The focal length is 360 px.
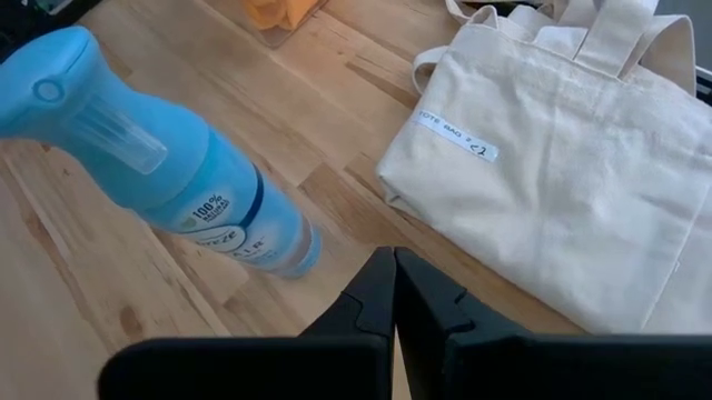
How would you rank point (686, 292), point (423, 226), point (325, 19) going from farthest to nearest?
point (325, 19)
point (423, 226)
point (686, 292)

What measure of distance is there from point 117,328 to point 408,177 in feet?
1.00

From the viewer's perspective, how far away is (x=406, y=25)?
40.1 cm

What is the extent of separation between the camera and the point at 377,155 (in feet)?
1.14

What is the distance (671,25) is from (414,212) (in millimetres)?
237

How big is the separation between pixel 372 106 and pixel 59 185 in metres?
0.37

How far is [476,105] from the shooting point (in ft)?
0.96

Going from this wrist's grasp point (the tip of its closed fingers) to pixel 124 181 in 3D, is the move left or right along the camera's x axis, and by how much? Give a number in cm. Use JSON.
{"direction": "left", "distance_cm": 10.5}

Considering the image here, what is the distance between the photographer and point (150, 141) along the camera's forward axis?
135 mm

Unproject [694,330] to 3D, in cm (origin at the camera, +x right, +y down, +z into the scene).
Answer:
(20.1, 7.9, 21.7)

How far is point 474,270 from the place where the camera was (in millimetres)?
292

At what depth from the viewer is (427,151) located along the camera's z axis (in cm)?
29.1

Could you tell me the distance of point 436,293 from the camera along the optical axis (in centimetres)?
7.4

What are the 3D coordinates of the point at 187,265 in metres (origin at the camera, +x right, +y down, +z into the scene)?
(-0.168, 0.062, 0.344)

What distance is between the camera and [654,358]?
34 mm

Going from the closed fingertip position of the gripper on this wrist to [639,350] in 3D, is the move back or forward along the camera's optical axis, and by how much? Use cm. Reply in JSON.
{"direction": "back", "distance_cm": 7.5}

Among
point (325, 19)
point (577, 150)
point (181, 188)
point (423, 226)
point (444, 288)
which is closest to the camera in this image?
point (444, 288)

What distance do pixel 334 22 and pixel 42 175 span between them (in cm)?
39.2

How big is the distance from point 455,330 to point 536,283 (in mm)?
222

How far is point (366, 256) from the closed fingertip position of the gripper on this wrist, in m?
0.21

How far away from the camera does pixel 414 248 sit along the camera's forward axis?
30.8cm

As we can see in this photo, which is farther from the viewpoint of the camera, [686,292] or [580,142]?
[580,142]

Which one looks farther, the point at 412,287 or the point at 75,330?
the point at 75,330

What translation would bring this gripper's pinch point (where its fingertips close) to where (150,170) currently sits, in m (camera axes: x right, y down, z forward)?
(-0.092, -0.030, 0.029)

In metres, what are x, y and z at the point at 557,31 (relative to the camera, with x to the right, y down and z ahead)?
(0.156, -0.136, 0.287)

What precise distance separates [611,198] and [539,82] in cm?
10.2

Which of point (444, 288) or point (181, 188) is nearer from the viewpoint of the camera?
point (444, 288)
